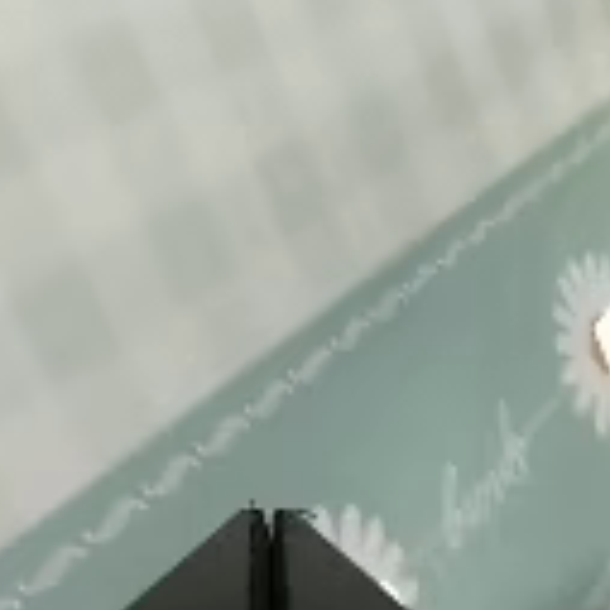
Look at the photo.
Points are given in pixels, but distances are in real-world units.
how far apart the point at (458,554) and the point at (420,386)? 90 mm
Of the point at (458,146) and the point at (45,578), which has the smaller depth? the point at (45,578)
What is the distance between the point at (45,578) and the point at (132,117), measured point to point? 197 mm
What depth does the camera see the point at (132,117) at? 496 mm
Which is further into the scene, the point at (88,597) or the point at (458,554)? the point at (458,554)
